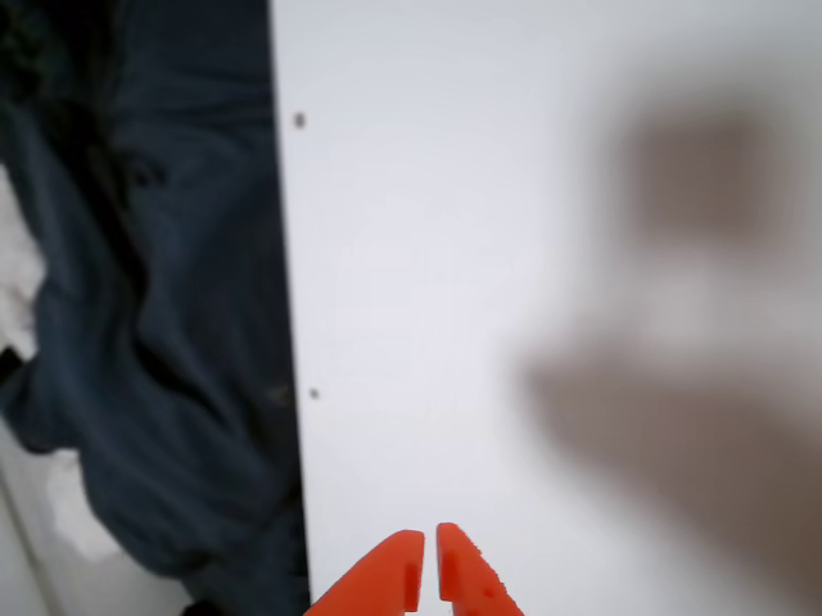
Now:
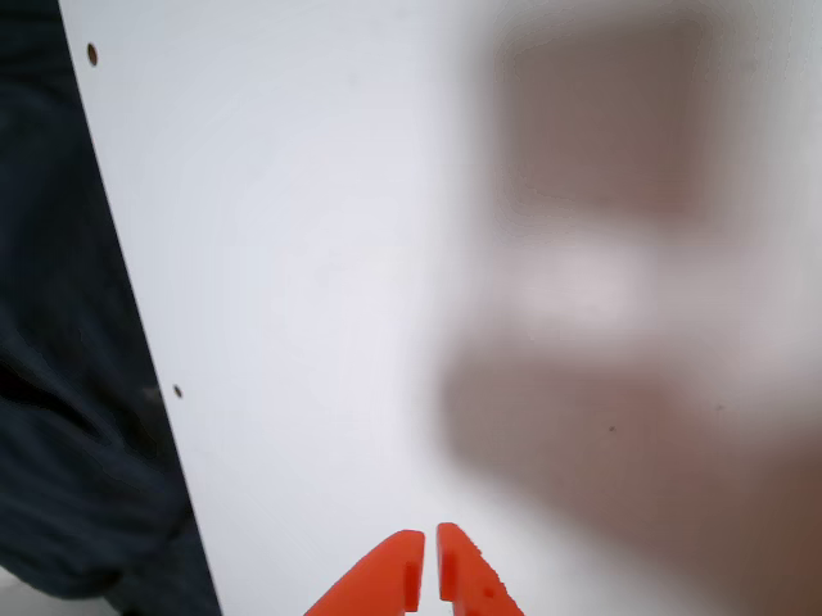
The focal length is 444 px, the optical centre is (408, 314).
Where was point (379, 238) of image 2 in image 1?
[528, 282]
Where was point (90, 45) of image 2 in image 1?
[300, 113]
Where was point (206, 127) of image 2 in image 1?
[388, 185]
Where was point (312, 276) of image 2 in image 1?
[460, 308]
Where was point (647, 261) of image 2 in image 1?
[776, 322]
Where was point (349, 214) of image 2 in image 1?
[504, 261]
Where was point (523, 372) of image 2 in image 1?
[650, 407]
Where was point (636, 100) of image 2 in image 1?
[773, 195]
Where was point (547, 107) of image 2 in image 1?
[695, 193]
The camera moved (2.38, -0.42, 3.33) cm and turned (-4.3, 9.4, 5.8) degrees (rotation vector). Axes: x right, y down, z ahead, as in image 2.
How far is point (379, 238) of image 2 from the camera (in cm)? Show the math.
Same point in image 1: (528, 282)
Lens distortion: small
Without the rotation = (528, 282) rotated by (4.3, -9.4, -5.8) degrees = (448, 242)
Shift in x = 448 − 379 = 69 px
Pixels from centre = 448 − 408 = 40 px
Depth = (focal length × move right − pixels from centre × move ahead) ÷ shift = (444 × 2.38 − 40 × 3.33) ÷ 69 = (1056.72 − 133.2) ÷ 69 = 923.52 ÷ 69 = 13.4 cm
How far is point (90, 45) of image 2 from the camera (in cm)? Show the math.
Same point in image 1: (300, 113)
Lens distortion: small
Without the rotation = (300, 113) rotated by (4.3, -9.4, -5.8) degrees = (189, 75)
Shift in x = 189 − 90 = 99 px
Pixels from centre = 189 − 408 = -219 px
Depth = (focal length × move right − pixels from centre × move ahead) ÷ shift = (444 × 2.38 − (-219) × 3.33) ÷ 99 = (1056.72 − (-729.27)) ÷ 99 = 1785.99 ÷ 99 = 18.0 cm
